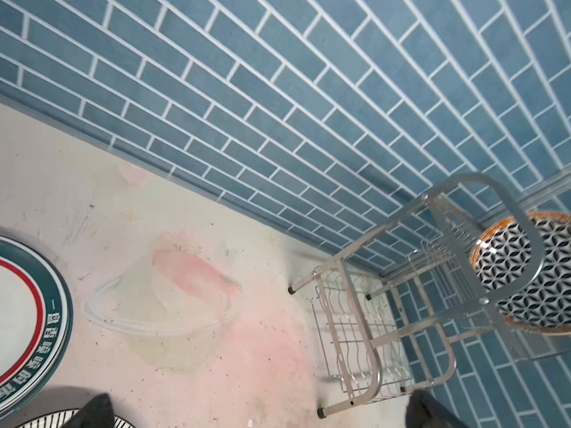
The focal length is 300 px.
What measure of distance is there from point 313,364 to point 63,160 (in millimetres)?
561

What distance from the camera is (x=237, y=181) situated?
26.08 inches

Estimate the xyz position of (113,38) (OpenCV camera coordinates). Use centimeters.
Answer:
(-25.4, -24.1, 42.7)

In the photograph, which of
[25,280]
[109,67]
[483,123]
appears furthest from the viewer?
[483,123]

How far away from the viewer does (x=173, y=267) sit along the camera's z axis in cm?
48.2

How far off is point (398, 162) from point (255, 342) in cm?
46.7

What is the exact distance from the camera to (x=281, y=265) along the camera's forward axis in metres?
0.673

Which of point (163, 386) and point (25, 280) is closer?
point (25, 280)

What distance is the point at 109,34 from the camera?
42.2cm

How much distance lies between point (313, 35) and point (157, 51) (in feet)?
0.777

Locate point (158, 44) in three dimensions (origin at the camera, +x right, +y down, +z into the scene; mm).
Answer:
(-193, -236, 441)

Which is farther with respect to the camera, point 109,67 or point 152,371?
point 109,67

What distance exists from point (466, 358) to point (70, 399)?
0.853 m

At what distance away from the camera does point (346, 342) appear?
680mm

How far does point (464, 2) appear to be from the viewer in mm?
466

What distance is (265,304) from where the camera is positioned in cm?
57.9

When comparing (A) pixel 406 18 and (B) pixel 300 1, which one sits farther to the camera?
(A) pixel 406 18

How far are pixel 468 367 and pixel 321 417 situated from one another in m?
0.459

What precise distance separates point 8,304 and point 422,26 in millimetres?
639

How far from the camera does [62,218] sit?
1.320 feet

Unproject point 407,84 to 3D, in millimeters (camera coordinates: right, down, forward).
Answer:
(208, -209, 547)

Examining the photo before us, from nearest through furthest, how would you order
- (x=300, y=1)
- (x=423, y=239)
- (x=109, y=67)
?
(x=300, y=1) → (x=109, y=67) → (x=423, y=239)

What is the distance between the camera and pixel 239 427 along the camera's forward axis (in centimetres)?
41.9
